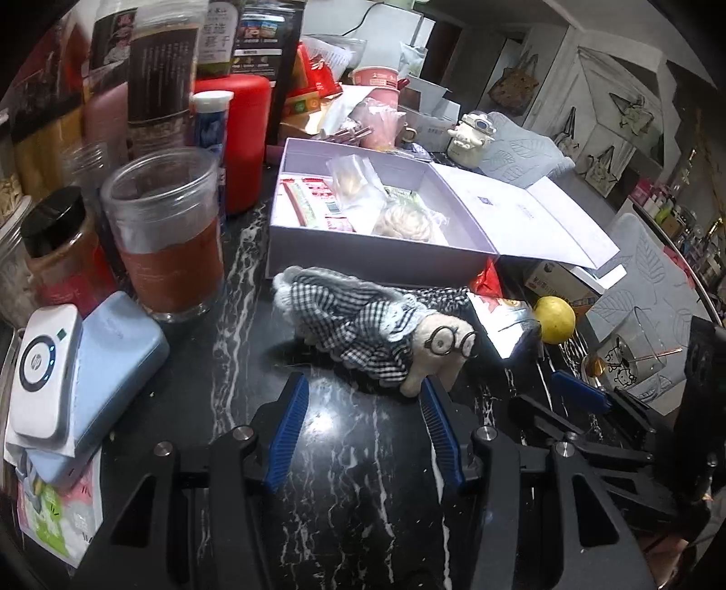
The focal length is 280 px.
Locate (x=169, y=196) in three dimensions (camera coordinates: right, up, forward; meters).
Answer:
(-0.103, 0.060, 0.115)

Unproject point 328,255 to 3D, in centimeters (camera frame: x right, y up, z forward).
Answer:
(-2.7, 4.3, 23.0)

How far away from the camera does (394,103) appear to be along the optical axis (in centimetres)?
40.7

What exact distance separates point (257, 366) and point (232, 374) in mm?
20

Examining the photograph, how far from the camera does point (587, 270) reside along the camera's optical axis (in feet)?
0.994

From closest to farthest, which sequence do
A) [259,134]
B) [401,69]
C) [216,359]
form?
[216,359] → [259,134] → [401,69]

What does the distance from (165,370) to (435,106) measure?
2.790 feet

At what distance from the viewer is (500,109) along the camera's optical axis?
1743 mm

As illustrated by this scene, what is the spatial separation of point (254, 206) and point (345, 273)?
0.154 m

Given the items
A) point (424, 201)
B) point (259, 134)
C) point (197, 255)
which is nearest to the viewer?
point (197, 255)

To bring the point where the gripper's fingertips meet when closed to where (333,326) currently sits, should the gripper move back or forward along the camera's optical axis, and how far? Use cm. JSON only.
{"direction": "forward", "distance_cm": 5.0}

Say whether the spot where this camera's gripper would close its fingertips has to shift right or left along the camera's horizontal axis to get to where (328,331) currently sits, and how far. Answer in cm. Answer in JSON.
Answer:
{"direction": "left", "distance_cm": 2.1}

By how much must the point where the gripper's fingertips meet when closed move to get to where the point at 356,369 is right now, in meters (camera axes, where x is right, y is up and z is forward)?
(-0.003, -0.012, 0.077)

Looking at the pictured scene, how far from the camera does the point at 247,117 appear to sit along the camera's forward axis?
20.4cm

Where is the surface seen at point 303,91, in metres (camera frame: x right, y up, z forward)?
(-0.082, 0.302, 0.300)

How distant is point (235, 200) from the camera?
0.266 meters

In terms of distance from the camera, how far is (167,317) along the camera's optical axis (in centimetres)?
17.7

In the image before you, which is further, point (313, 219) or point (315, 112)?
point (315, 112)

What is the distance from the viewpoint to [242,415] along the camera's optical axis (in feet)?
0.529

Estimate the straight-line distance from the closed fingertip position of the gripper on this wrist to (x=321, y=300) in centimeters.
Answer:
6.3

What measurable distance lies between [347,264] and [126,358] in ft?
0.632

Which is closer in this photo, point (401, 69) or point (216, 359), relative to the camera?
point (216, 359)

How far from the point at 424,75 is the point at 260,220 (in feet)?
12.835

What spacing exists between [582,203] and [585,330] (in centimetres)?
214.3

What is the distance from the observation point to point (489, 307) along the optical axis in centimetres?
22.5

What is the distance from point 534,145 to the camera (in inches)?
23.60
